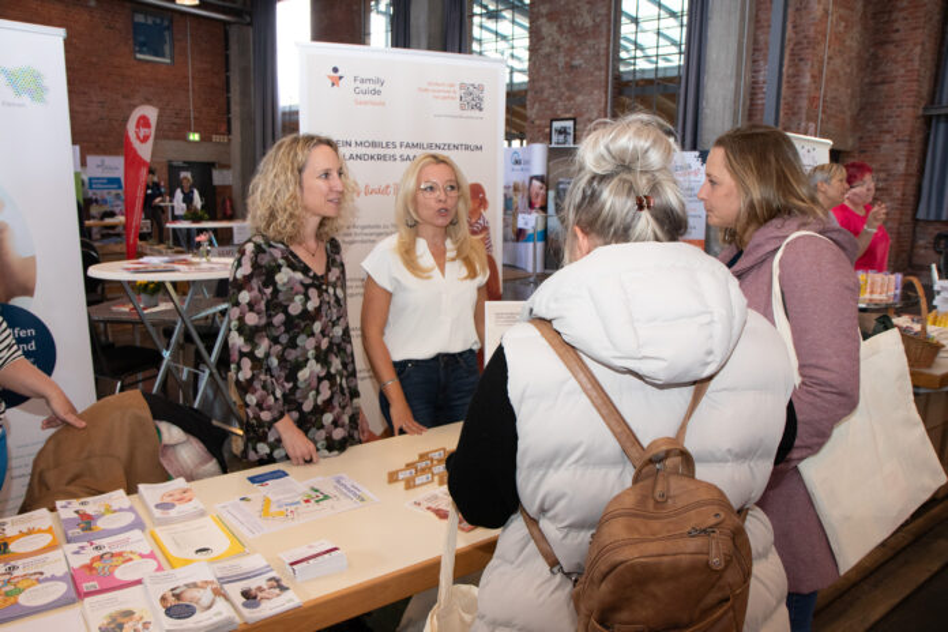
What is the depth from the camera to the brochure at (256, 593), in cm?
113.7
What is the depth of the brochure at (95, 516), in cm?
135.4
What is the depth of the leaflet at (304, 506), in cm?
146.0
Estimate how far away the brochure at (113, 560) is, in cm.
119.1
